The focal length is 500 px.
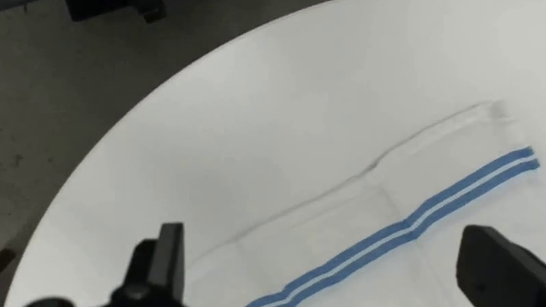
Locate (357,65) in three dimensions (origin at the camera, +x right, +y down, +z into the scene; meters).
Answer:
(0.074, -0.078, 0.460)

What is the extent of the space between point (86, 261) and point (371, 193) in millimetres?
278

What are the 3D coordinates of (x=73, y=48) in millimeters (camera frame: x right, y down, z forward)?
(-463, -243, 1144)

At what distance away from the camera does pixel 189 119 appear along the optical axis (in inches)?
17.56

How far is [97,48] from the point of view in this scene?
1.15 metres

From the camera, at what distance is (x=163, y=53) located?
1.18 meters

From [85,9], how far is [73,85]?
18.4 cm

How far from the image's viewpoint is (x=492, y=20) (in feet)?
1.53

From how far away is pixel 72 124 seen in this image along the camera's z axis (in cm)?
117.7

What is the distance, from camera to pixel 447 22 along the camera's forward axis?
464 millimetres

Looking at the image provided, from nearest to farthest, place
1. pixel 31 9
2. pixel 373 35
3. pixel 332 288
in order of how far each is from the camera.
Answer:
pixel 373 35 → pixel 332 288 → pixel 31 9

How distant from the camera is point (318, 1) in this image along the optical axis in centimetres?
119.7

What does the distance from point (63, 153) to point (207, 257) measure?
0.85 meters

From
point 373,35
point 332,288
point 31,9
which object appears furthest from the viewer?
point 31,9

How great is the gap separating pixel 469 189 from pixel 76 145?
37.77 inches

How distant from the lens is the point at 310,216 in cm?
48.0

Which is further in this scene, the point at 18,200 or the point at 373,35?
the point at 18,200

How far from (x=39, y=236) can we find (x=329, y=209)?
0.28m

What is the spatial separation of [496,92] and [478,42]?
4.9 centimetres

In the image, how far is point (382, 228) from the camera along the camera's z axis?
49.2cm

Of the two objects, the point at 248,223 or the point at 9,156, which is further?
the point at 9,156

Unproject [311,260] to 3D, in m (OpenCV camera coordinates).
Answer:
(0.037, 0.105, 0.488)
